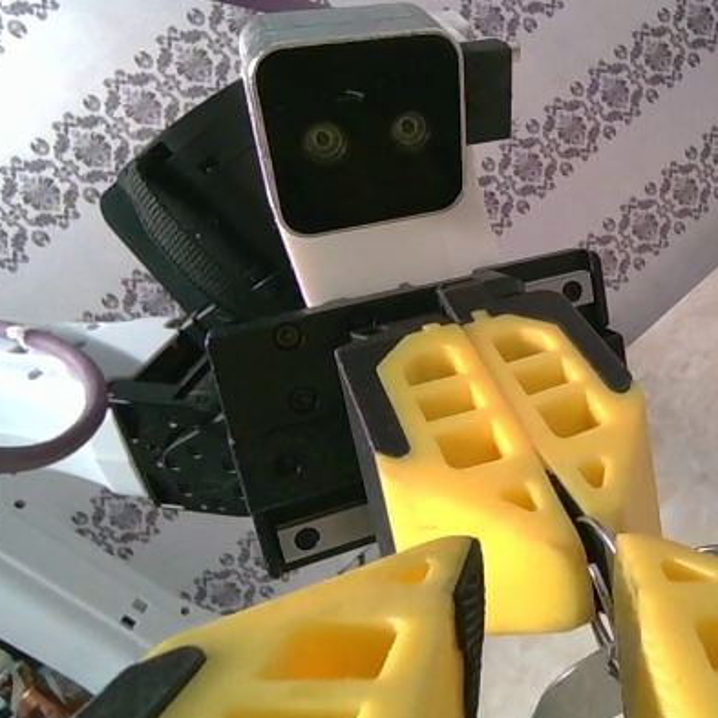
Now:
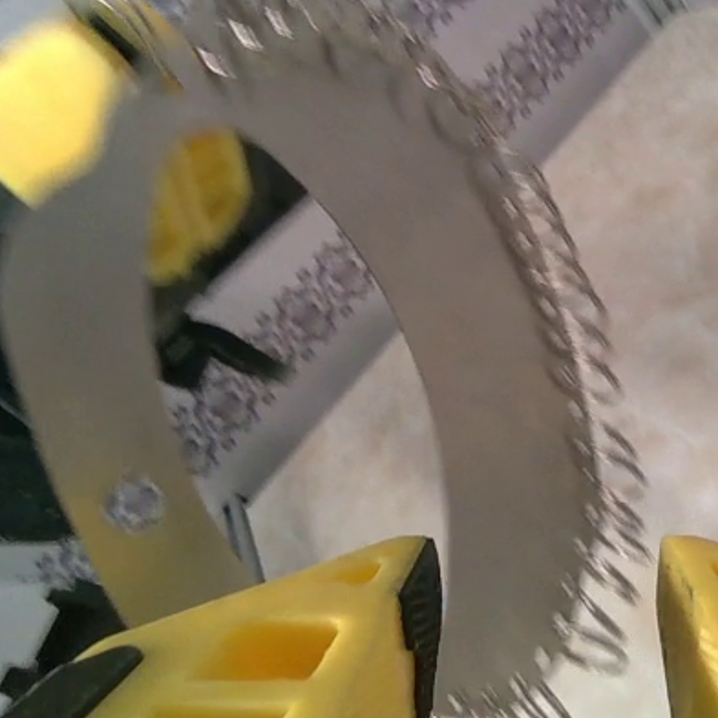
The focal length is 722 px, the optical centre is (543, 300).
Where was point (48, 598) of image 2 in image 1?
hidden
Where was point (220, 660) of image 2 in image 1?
on the gripper
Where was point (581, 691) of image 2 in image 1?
out of view
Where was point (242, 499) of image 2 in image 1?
hidden
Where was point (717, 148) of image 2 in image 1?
out of view
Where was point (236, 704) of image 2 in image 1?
on the gripper
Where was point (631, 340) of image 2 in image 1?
out of view
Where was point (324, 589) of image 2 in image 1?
on the gripper
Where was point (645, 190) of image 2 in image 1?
out of view
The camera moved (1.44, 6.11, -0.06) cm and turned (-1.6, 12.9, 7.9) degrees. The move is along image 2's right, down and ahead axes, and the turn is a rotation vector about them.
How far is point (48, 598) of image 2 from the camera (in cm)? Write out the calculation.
In image 1: hidden, so can't triangulate
Depth by eye ≈ 38.5 cm
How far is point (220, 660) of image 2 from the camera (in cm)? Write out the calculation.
In image 1: it moves with the camera, so can't triangulate
Depth by eye ≈ 6.6 cm
